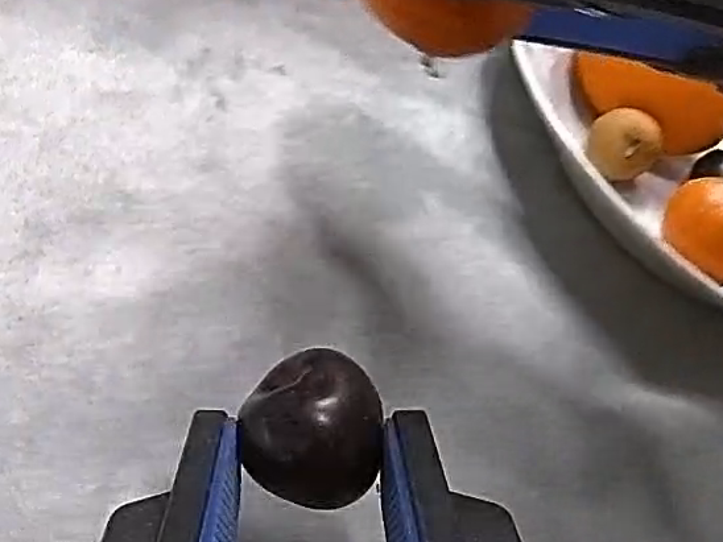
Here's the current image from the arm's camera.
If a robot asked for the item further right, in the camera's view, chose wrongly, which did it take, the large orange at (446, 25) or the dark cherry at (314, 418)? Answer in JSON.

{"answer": "the dark cherry"}

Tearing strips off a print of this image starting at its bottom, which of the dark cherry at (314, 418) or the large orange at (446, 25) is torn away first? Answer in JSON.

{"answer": "the dark cherry"}

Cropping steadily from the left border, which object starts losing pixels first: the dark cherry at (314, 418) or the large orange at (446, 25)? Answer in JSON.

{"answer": "the dark cherry"}

